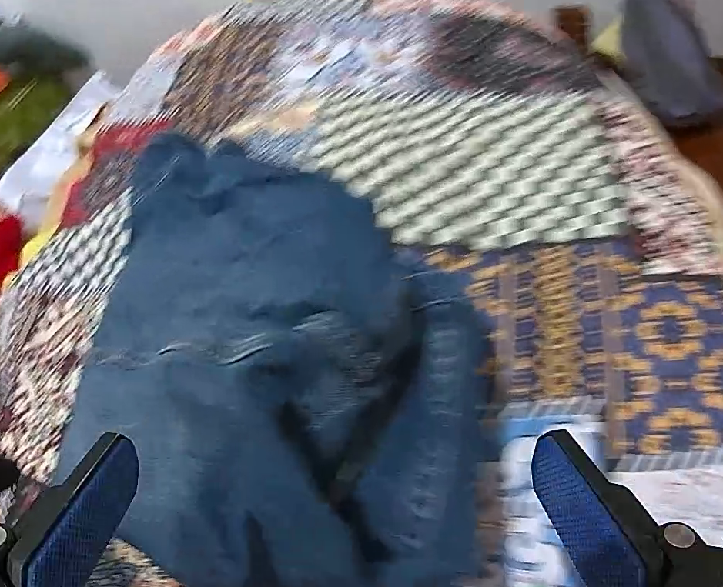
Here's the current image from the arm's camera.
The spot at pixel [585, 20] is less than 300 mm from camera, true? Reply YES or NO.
NO

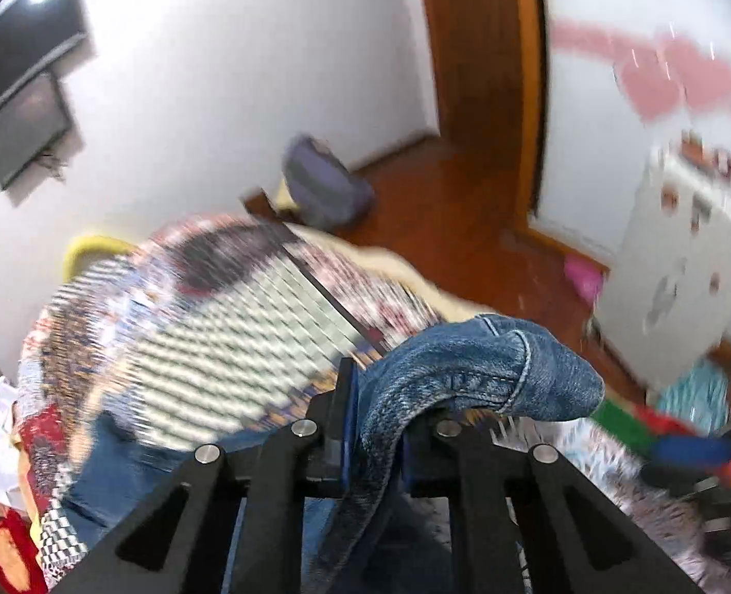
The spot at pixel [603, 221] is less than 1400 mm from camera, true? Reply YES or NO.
YES

